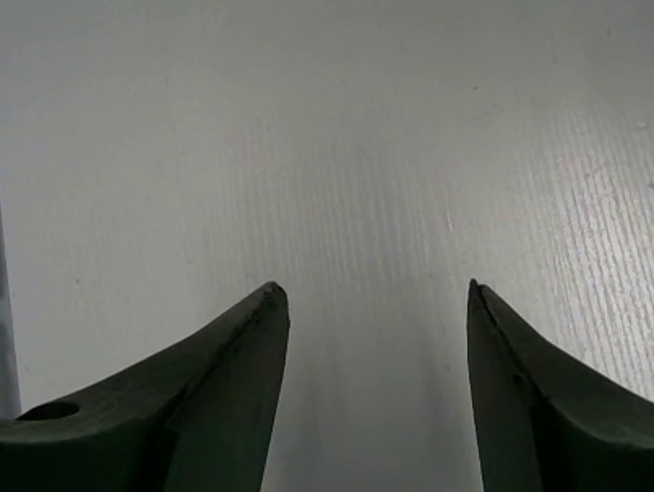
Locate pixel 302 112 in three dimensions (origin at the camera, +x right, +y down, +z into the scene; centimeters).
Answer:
(-1.0, -5.9, 28.3)

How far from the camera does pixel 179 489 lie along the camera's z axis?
8.2cm

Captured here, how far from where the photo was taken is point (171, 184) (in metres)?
0.298

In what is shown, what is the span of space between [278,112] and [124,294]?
0.108m

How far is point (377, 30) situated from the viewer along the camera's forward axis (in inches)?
10.88

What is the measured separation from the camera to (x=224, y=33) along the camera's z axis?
297 mm

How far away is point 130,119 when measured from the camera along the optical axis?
1.006ft

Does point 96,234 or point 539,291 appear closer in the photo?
point 539,291

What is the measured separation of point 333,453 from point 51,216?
17.2 cm

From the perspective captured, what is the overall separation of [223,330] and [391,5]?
0.675 ft

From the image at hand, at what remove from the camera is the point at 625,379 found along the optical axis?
0.778ft

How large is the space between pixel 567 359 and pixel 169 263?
0.226 meters

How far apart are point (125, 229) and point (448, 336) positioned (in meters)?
0.155

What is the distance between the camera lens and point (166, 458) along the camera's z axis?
0.254ft

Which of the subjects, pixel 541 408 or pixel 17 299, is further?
pixel 17 299

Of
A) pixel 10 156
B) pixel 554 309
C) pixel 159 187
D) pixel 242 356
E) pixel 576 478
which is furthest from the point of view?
pixel 10 156

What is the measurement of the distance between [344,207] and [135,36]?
133 millimetres

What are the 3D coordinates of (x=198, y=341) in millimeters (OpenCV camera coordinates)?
(-21, 16, 110)

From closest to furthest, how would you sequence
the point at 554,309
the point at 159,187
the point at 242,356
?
the point at 242,356 → the point at 554,309 → the point at 159,187

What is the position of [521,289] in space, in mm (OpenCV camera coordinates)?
(79, 18, 251)

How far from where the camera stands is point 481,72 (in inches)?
10.32

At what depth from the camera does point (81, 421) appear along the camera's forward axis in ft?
0.246
